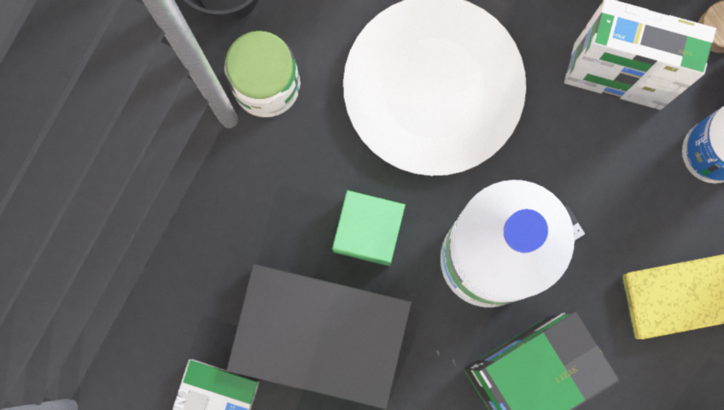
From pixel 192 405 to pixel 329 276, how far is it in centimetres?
16.8

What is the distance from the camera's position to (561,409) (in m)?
1.119

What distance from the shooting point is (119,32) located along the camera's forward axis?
36.12 inches

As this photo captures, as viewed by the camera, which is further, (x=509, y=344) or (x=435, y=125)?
(x=435, y=125)

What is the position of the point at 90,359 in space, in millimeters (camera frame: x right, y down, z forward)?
(-242, 138, 1285)

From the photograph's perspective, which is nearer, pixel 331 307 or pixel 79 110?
pixel 79 110

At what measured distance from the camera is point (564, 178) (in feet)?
4.305

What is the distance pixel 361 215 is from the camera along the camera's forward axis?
125.7 centimetres

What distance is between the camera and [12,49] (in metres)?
0.784

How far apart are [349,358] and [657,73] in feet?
1.175

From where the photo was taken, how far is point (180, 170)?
4.271 ft

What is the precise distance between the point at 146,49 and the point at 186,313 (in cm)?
43.2

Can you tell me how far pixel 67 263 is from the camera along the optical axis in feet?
3.389

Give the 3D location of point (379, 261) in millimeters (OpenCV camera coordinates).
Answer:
(16, 50, 1279)

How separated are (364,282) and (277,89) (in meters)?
0.201

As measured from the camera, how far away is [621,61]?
3.873 ft

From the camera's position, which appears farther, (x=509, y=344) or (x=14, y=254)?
(x=509, y=344)

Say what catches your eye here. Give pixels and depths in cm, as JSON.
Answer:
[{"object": "plate", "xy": [434, 85], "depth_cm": 131.7}, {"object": "box", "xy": [319, 336], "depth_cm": 125.7}]
